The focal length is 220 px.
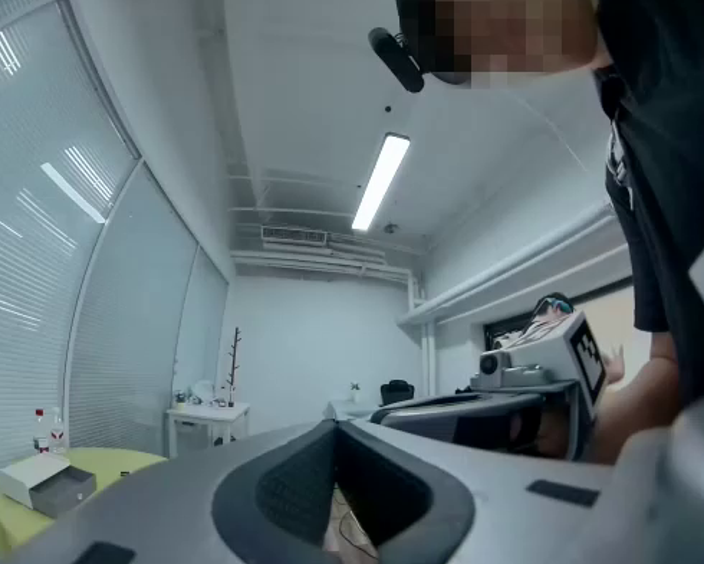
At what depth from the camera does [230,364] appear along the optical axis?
2.639 meters

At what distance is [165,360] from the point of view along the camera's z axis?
4.431 feet

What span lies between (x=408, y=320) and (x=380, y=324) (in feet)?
1.560

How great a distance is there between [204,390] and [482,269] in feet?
11.511

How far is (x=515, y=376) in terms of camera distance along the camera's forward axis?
13.5cm

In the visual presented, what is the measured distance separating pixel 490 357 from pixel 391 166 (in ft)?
6.469

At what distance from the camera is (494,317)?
257.2 cm

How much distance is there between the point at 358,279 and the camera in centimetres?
373.4

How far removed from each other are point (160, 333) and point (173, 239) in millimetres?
783

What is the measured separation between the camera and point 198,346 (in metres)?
2.000

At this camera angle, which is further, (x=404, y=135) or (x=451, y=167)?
(x=451, y=167)

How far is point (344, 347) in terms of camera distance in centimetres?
320.6

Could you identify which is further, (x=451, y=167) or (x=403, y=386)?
(x=403, y=386)

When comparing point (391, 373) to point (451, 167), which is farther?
point (391, 373)

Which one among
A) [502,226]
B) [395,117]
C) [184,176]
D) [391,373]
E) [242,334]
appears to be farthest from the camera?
[391,373]

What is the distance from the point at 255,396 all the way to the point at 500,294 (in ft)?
11.143

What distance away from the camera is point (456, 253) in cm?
302.6

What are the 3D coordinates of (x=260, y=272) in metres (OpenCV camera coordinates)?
(-1.464, -0.176, 3.327)

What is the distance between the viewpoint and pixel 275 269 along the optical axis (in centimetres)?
341.5

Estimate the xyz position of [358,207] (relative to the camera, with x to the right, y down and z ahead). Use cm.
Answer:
(7.4, -79.3, 230.0)

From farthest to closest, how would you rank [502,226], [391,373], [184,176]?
[391,373] > [502,226] > [184,176]

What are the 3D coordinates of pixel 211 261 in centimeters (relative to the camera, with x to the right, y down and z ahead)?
(-166.0, -29.2, 230.5)

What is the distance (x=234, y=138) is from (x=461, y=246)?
3.158 metres
